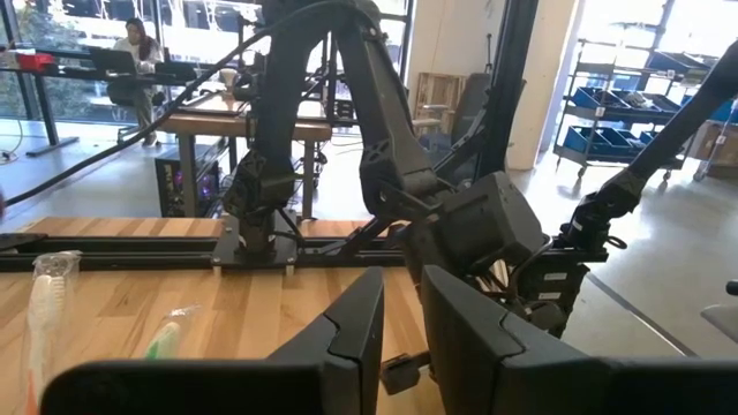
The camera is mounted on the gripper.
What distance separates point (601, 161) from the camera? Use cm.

Approximately 423.0 centimetres.

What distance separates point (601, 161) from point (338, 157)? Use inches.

Around 117.6 inches, point to point.

